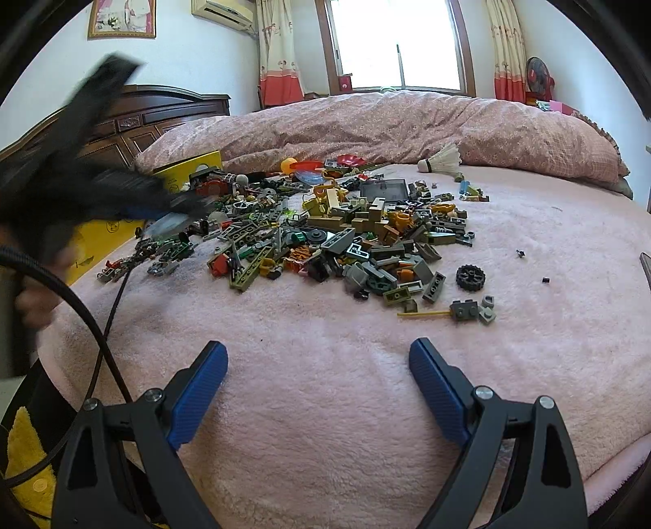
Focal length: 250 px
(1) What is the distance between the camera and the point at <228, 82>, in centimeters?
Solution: 169 centimeters.
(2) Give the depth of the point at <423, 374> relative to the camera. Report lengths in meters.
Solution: 0.09 meters.
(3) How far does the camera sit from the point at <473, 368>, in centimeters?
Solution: 10 centimeters.
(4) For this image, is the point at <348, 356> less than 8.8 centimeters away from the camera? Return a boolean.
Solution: False
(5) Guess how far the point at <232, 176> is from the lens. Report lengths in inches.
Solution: 17 inches.
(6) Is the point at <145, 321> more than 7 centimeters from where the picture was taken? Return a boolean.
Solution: True
